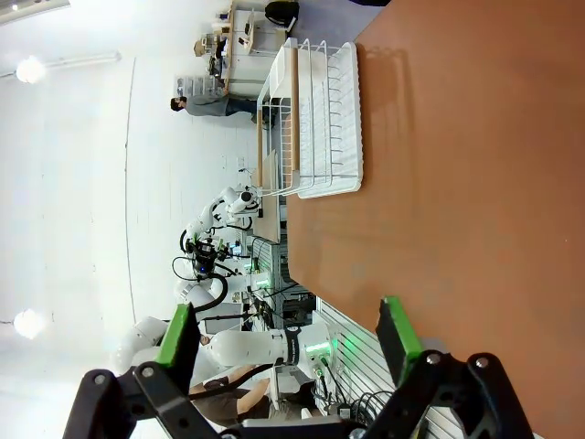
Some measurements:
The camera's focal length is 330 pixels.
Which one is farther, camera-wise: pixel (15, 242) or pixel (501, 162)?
pixel (15, 242)

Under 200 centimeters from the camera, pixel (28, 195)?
no

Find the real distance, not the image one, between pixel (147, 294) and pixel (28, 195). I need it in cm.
287 centimeters

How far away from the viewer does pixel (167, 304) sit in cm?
557 centimeters

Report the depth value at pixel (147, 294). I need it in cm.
541 centimeters

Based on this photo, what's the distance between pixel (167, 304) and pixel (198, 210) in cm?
178 centimeters

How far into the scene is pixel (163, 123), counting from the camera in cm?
529 centimeters

